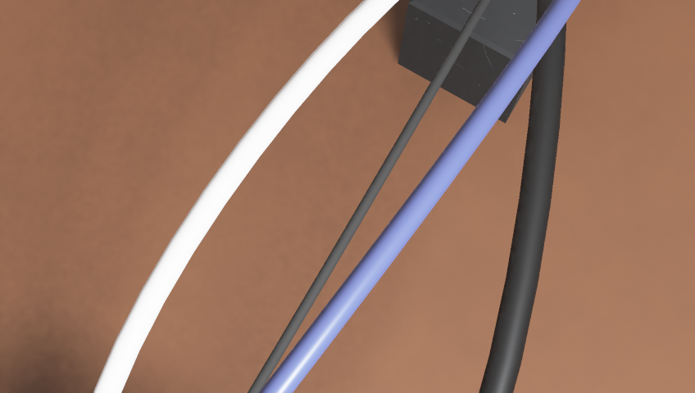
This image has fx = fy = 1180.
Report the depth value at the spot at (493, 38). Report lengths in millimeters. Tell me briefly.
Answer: 548 mm, roughly.
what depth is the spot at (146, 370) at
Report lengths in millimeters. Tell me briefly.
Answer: Its depth is about 585 mm.
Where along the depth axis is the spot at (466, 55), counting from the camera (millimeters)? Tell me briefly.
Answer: Depth: 570 mm.
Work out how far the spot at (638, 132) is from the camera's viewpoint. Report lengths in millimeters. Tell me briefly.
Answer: Close to 623 mm.
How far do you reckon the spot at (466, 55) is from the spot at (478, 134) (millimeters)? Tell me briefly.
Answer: Around 283 mm.
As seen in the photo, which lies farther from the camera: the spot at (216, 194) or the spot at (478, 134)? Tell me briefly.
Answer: The spot at (216, 194) is deeper.
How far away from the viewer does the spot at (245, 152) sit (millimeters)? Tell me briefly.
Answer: About 407 mm from the camera.
